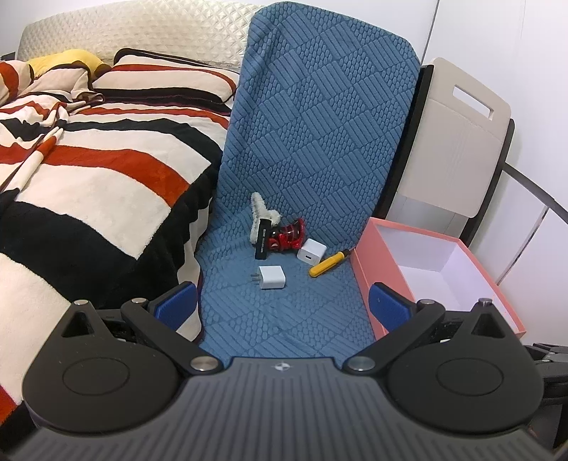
Which is at less depth: the white plug charger at x=271, y=277 or the pink box at x=421, y=263?
a: the pink box b: the white plug charger
b
What would a ruler say the white plug charger at x=271, y=277 is, lengthwise?
a: 6.2 cm b: 3.0 cm
a
camera to the striped blanket at x=107, y=189 distance pls
a: 31.1 cm b: 17.0 cm c: 56.9 cm
a
What is the true 3D distance from the pink box at x=421, y=263 to the white plug charger at x=271, y=277?
a: 43.1 cm b: 9.5 cm c: 20.2 cm d: 91.8 cm
a
